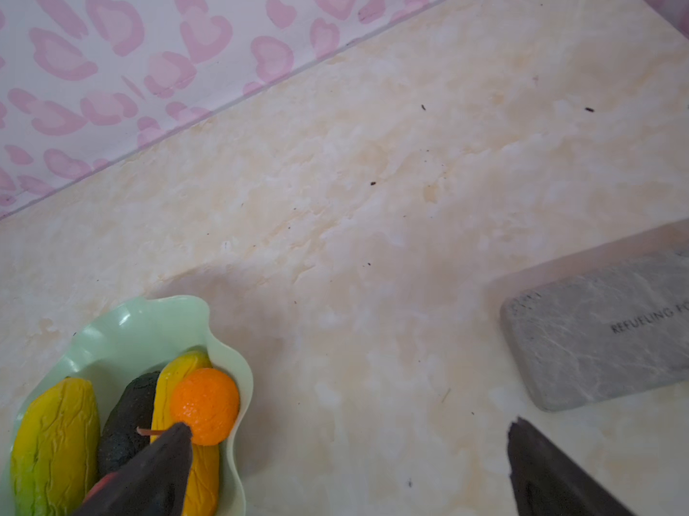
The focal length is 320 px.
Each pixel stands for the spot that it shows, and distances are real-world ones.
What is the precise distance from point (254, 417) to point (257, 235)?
0.545 feet

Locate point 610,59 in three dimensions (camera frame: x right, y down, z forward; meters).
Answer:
(0.239, -0.168, 0.289)

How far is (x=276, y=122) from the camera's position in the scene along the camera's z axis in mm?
410

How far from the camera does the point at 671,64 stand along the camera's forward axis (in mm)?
269

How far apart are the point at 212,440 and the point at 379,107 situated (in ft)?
1.096

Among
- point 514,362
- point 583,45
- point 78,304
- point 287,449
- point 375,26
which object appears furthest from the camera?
point 375,26

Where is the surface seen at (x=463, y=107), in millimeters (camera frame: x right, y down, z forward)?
(119, -141, 323)

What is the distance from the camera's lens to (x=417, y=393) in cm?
23.8

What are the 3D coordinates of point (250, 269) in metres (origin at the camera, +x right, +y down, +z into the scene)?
(-0.097, 0.011, 0.333)

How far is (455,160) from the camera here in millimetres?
303

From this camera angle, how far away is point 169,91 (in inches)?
18.26

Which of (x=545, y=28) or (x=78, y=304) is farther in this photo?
(x=78, y=304)

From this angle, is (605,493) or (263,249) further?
(263,249)

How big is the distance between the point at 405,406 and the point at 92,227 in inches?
18.63

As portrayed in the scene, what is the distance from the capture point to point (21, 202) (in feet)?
1.862

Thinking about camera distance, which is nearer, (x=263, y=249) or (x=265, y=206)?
(x=263, y=249)

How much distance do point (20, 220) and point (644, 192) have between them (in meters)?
0.802

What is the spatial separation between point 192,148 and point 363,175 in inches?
10.47

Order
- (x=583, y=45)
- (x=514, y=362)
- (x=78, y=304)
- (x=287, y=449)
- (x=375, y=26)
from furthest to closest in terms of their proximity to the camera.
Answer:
(x=375, y=26) > (x=78, y=304) > (x=583, y=45) > (x=287, y=449) > (x=514, y=362)

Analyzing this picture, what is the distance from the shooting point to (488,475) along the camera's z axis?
20.6 cm

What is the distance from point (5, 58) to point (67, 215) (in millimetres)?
191

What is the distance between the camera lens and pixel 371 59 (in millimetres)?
397

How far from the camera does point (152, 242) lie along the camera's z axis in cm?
40.0
